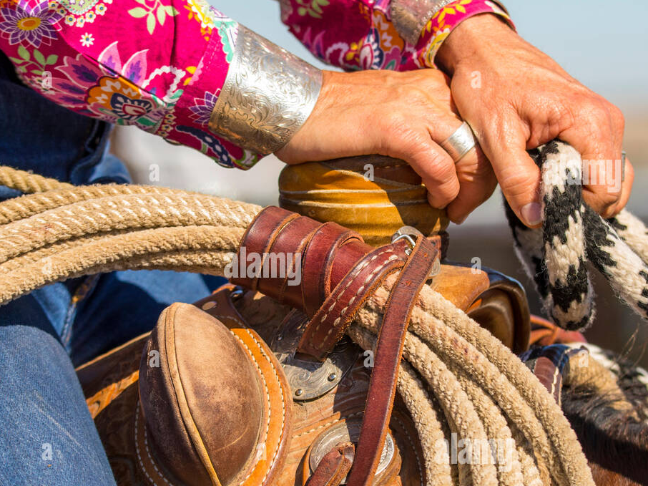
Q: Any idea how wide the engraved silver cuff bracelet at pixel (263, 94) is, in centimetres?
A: 5.2 centimetres
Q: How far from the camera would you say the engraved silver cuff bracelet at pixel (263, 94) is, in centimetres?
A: 55.8 centimetres
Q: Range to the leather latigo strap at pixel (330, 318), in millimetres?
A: 518 millimetres
